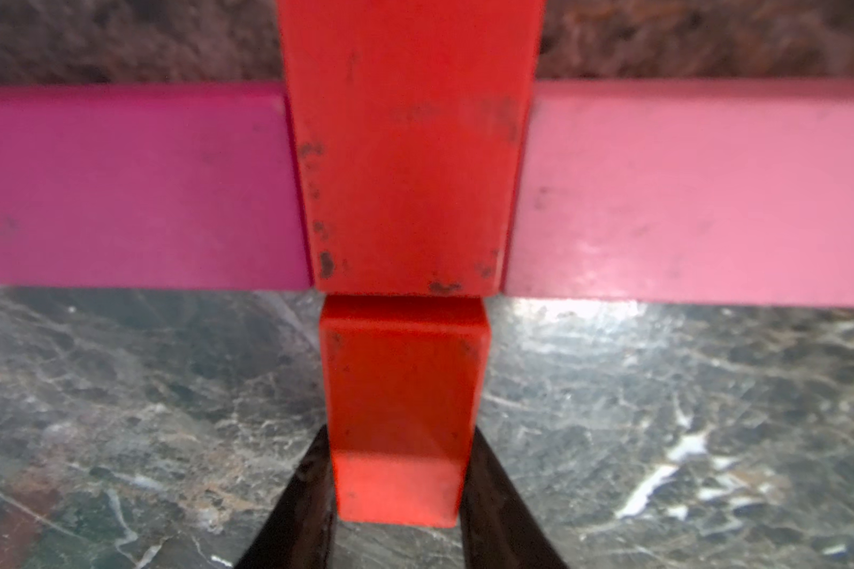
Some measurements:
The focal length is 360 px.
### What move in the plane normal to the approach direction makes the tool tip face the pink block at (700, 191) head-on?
Right by 4.0 cm, up by 7.2 cm.

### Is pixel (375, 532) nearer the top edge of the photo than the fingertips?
No.

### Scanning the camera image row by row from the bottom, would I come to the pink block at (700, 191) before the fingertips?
No.

